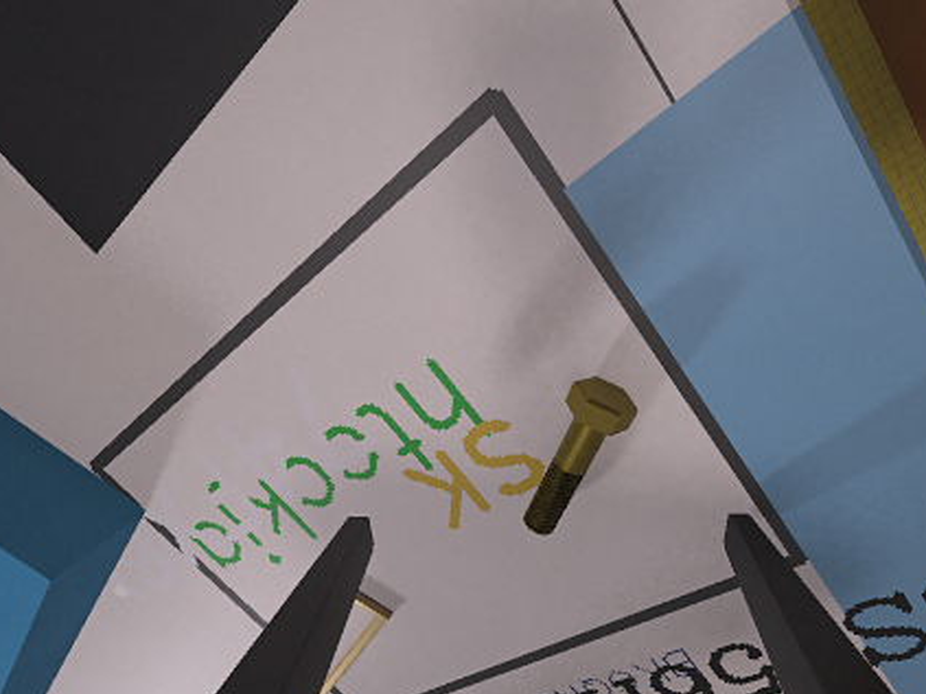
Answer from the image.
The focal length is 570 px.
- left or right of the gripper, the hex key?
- Left
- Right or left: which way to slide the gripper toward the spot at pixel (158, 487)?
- Left
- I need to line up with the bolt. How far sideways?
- 0.6 centimeters to the right
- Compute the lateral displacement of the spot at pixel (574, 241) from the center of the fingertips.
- 0.5 centimeters to the right
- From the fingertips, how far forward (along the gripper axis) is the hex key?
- 1.8 centimeters
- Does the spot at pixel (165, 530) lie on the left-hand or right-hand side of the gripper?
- Left
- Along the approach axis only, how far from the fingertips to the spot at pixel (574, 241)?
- 1.0 centimeters
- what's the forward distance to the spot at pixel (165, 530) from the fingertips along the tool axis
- 3.2 centimeters
